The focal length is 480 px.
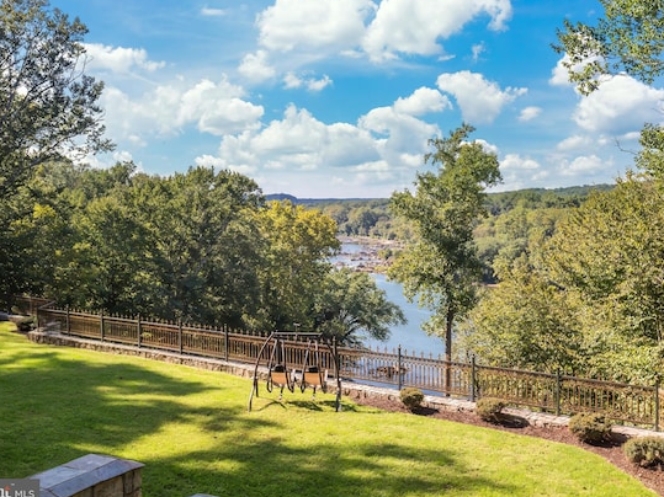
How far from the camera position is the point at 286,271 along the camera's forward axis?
122ft

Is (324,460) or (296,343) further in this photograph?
(296,343)

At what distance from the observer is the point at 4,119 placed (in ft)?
80.3

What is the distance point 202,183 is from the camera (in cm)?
3264

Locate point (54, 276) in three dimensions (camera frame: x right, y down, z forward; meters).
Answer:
(-14.75, 1.47, 25.88)

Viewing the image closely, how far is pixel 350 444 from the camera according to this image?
31.4 feet

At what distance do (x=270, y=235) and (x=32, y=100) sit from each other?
19461 mm

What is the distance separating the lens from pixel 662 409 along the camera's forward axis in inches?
407

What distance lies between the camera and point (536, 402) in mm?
11768

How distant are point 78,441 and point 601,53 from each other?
15.4 meters

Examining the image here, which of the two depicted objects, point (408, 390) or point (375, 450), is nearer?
point (375, 450)

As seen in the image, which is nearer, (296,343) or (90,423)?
(90,423)

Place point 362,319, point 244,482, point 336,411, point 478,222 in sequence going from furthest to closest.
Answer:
point 362,319 → point 478,222 → point 336,411 → point 244,482

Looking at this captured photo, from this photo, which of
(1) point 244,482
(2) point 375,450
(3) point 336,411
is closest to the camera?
(1) point 244,482

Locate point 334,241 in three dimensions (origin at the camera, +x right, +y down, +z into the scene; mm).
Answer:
(253, -632, 44015)

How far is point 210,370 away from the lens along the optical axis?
15577mm

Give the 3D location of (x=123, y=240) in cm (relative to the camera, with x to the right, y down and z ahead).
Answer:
(-1240, -48, 2881)

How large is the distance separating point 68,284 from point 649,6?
2700 cm

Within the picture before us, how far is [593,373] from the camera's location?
56.1 ft

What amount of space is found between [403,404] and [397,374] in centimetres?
103

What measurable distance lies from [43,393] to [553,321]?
704 inches

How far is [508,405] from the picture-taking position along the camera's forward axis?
12.2m

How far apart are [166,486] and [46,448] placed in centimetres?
266
